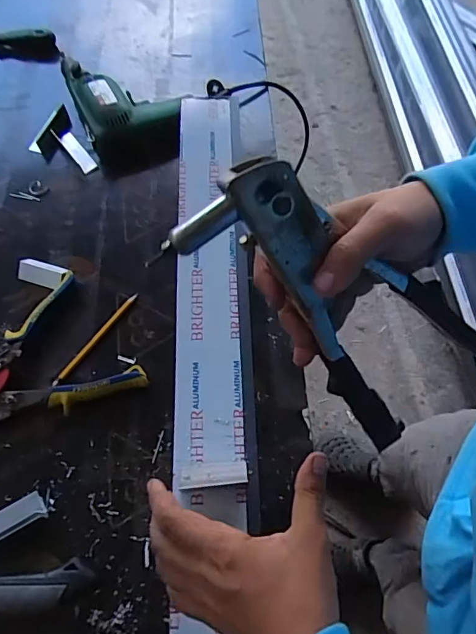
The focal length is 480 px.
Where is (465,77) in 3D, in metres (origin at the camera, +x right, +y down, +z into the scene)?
(0.809, -0.853, 1.672)

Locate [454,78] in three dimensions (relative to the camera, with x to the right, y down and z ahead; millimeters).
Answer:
(757, -835, 1641)

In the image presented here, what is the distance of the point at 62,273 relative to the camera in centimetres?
58.3

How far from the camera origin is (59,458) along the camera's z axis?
49.7cm

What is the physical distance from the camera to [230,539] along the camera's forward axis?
315 millimetres

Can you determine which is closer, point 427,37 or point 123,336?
point 123,336

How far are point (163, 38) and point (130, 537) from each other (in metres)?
0.768

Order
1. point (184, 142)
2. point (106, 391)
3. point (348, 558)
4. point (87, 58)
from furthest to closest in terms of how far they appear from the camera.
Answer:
point (348, 558)
point (87, 58)
point (184, 142)
point (106, 391)

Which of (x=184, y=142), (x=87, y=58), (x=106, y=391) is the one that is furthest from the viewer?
(x=87, y=58)

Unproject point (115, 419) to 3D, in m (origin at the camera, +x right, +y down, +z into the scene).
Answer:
(-0.131, 0.110, 0.513)

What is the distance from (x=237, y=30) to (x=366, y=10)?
134.7 cm

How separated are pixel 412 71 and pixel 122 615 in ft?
5.799

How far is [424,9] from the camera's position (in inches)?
71.69

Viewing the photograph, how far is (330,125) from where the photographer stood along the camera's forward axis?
1757mm

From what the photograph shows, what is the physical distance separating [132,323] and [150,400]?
0.099 meters

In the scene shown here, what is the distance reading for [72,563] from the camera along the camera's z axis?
44.6 cm

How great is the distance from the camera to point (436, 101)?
1.544 m

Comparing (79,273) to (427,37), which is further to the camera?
(427,37)

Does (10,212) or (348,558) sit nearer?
(10,212)

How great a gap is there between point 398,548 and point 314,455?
821 mm

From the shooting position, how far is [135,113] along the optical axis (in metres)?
0.666

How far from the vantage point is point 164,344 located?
0.547 metres

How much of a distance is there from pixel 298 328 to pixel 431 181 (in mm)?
128
